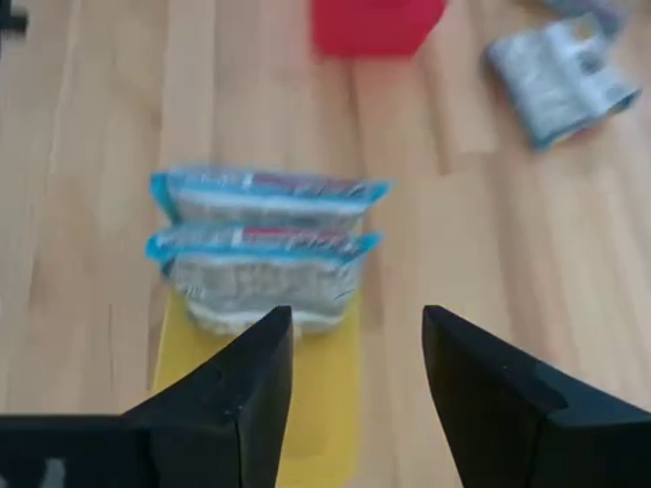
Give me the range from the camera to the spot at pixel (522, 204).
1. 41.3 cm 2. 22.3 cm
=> 1
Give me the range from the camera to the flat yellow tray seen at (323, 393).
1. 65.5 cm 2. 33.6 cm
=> 2
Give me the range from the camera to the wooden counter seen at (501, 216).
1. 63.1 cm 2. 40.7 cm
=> 2
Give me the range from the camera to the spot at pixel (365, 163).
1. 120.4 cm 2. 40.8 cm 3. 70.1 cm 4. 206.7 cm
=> 2
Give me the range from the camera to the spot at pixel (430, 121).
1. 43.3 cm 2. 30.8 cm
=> 1
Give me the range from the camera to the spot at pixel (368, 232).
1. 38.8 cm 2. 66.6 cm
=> 1
